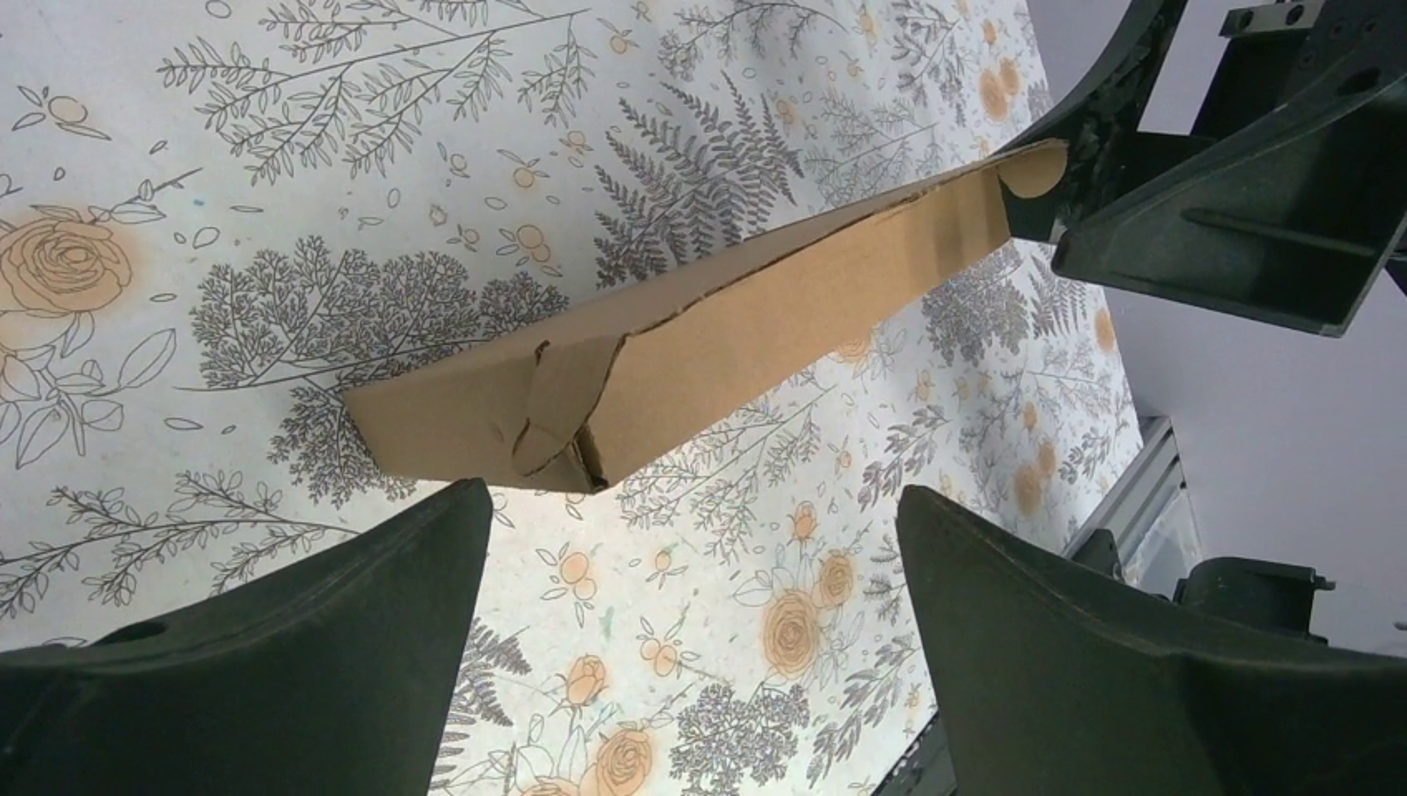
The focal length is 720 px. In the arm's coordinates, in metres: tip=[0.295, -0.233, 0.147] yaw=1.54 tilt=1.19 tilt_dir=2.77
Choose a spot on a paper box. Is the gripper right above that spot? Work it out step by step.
Paper box: at (550, 410)
Where the gripper would land: (451, 514)
Error right in the picture ~ -0.035 m, ignoring height (the point only appears right of the landing spot because of the viewpoint)
Error up in the picture ~ 0.014 m
Picture right, in the arm's axes = (cos(yaw), sin(yaw)) = (cos(1.54), sin(1.54)) = (0.031, 1.000)
Picture up, in the arm's axes = (-sin(yaw), cos(yaw)) = (-1.000, 0.031)
Move = error right * picture right + error up * picture up = -0.035 * (0.031, 1.000) + 0.014 * (-1.000, 0.031) = (-0.015, -0.035) m
Target = tip + move = (0.295, -0.233) + (-0.015, -0.035) = (0.280, -0.268) m
Length of the move = sqrt((-0.015)**2 + (-0.035)**2) = 0.038 m
Lined up (within 0.02 m)? 0.038 >= 0.02, so no
